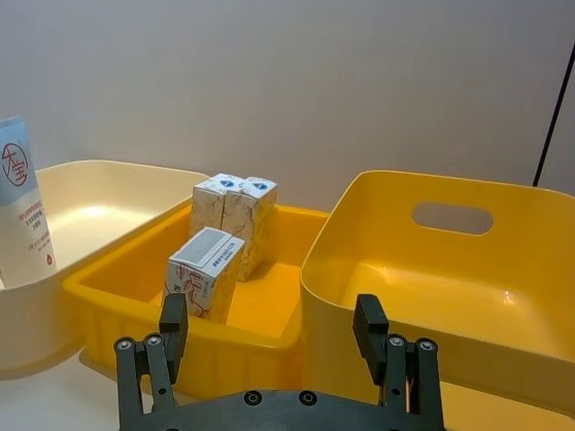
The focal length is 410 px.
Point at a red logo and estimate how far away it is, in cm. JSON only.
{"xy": [14, 162], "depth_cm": 34.9}
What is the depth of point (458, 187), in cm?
42.2
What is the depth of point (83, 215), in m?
0.61
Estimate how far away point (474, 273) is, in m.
0.44
